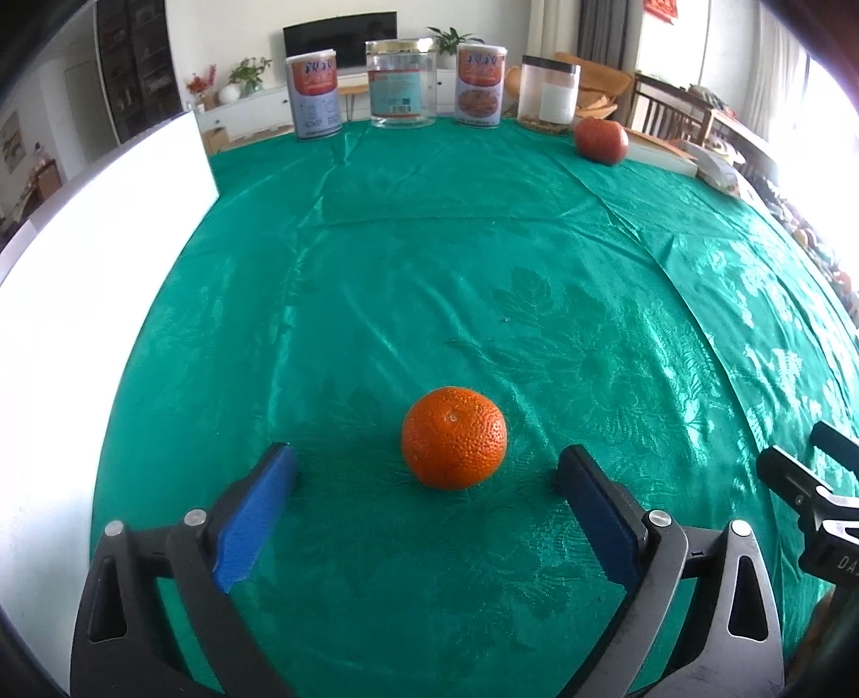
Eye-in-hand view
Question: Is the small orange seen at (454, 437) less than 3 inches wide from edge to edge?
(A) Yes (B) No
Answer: (A) Yes

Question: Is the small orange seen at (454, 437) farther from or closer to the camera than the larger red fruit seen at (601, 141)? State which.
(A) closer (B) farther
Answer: (A) closer

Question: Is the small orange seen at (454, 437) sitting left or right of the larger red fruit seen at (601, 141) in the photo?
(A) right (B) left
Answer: (B) left

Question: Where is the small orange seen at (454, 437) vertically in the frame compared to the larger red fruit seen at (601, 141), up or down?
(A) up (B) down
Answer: (B) down

